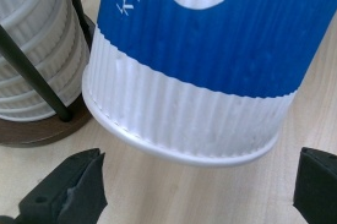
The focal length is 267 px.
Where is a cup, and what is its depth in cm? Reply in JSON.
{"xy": [202, 78], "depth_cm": 6.5}
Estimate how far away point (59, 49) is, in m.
0.127
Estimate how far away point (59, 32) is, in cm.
12.1
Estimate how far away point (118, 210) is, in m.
0.170
